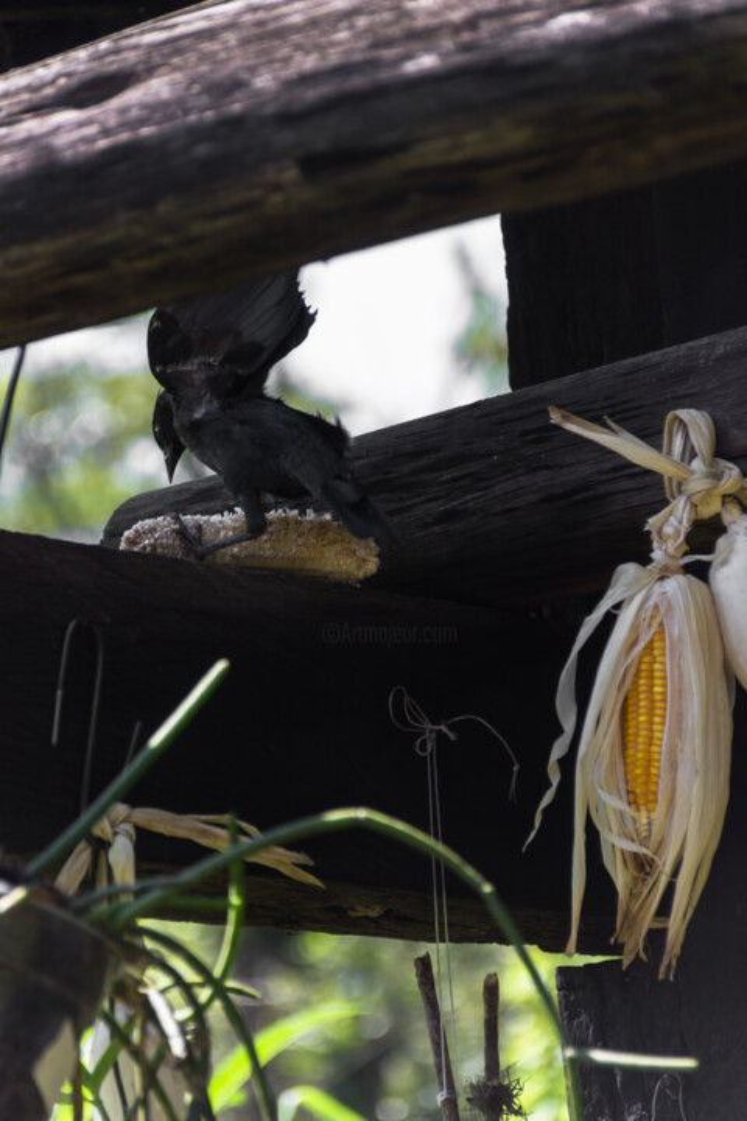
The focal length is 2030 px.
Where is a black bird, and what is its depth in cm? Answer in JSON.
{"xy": [241, 413], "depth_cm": 157.9}
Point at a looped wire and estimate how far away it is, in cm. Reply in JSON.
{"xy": [94, 701], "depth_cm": 136.6}
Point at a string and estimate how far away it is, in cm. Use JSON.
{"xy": [436, 832], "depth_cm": 156.4}
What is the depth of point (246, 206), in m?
1.047
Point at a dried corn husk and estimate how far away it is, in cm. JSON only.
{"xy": [688, 704], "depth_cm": 143.5}
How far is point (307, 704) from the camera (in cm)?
151.3
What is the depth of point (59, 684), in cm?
134.2
